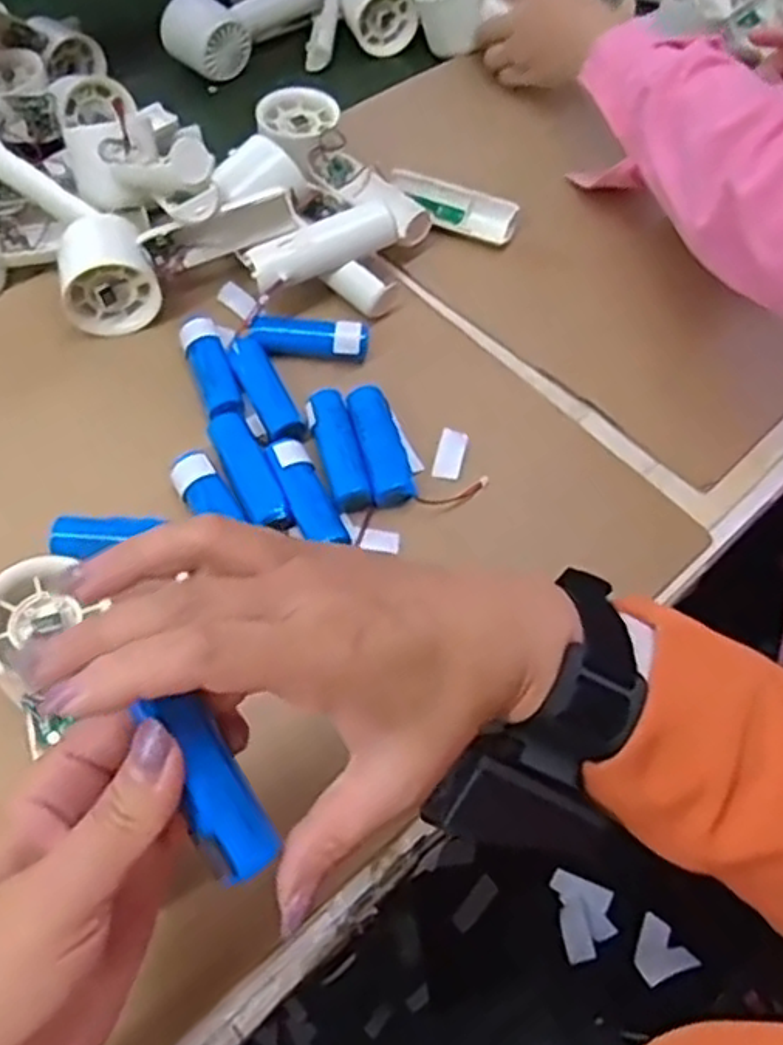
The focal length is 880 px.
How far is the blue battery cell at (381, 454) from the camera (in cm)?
49.9
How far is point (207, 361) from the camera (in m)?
0.52
